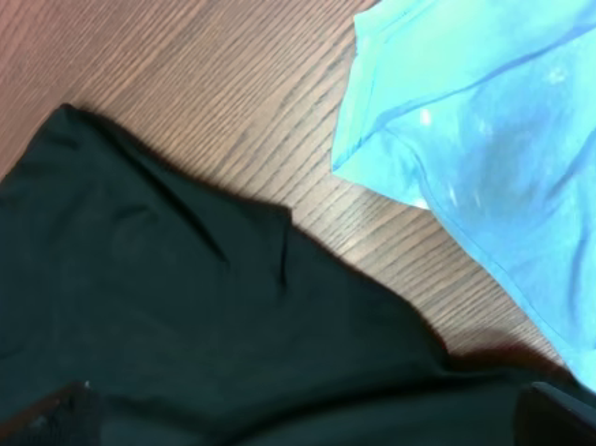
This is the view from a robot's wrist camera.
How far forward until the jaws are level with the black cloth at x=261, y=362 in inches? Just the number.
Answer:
9.3
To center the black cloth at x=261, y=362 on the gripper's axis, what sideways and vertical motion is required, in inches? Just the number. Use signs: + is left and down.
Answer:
[1.6, 7.2]
